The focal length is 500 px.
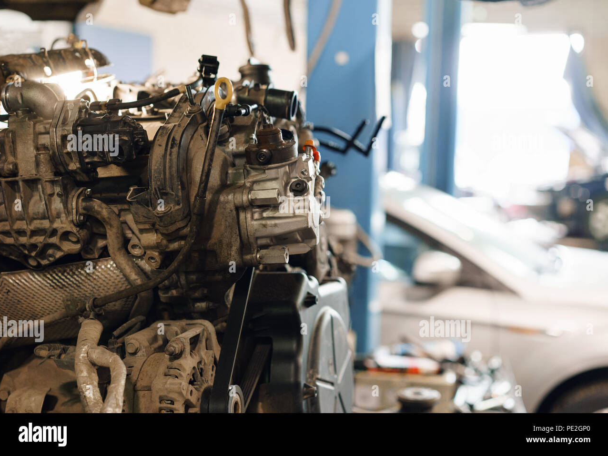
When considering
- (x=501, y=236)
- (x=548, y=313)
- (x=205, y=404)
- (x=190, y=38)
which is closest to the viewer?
(x=205, y=404)

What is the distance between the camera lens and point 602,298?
2.91 meters

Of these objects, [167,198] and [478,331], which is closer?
[167,198]

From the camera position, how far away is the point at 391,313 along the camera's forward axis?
356 centimetres

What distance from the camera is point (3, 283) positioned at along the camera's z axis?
1.52 m

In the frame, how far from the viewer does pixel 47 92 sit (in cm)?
151

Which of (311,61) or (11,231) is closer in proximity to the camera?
(11,231)

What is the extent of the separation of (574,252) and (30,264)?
12.1 feet

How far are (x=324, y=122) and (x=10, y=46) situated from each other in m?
1.91

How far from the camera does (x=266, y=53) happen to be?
729cm

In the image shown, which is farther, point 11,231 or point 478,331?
point 478,331

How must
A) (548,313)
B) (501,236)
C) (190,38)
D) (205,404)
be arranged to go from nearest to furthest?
(205,404) < (548,313) < (501,236) < (190,38)

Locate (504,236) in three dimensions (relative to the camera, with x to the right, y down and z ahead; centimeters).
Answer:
(145, 6, 363)

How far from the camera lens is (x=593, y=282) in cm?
312

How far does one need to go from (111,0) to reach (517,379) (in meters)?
5.33

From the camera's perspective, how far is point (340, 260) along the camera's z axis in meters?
2.59

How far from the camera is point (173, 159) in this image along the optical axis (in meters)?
1.32

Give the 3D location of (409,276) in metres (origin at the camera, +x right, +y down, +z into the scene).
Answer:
(0.77, 0.35, 3.67)

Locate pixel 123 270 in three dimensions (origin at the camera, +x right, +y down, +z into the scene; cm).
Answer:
(-53, 12, 146)

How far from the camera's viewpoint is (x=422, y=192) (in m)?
3.96

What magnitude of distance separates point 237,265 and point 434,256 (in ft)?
8.02

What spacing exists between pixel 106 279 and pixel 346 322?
3.31 ft

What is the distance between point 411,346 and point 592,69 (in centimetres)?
1275
